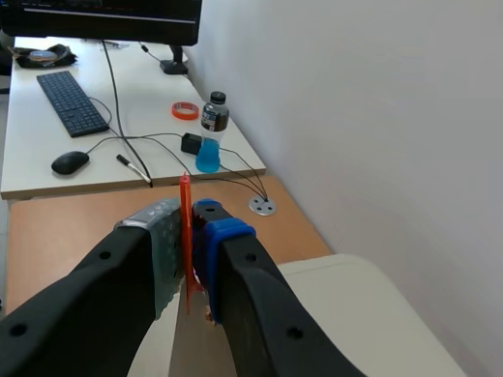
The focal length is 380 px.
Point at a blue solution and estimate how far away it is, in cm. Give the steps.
Position in the image: (208, 160)
Endpoints: (207, 138), (207, 172)
Span in the image = 172 − 138 = 34 px
Real span ≈ 9.3 cm
Depth = focal length × real span ÷ span in the image = 380 × 9.3 ÷ 34 = 103.9 cm
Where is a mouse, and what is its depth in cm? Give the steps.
Position in the image: (67, 163)
Endpoints: (55, 172), (84, 152)
Span in the image = √((84 − 55)² + (172 − 152)²) = 35 px
Real span ≈ 9.1 cm
Depth = focal length × real span ÷ span in the image = 380 × 9.1 ÷ 35 = 98.8 cm
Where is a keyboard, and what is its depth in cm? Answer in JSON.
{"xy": [81, 120], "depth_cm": 112.4}
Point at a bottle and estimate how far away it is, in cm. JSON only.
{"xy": [215, 115], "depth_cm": 94.2}
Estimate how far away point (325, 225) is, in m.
0.932
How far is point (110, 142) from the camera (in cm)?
108.6
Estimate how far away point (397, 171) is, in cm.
70.8
